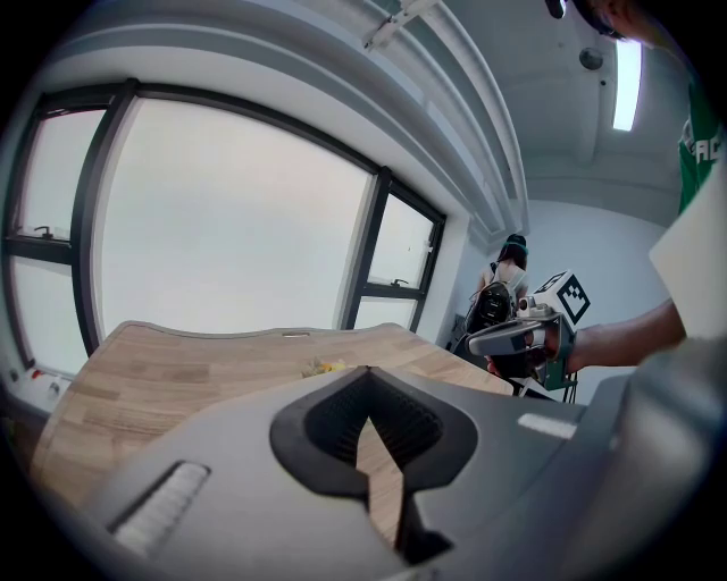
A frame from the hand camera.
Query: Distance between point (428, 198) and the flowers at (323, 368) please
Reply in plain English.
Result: I get 155.9 cm.
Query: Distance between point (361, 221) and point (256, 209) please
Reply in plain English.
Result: I get 68.4 cm.
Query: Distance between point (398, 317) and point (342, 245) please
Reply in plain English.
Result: I get 96.7 cm.
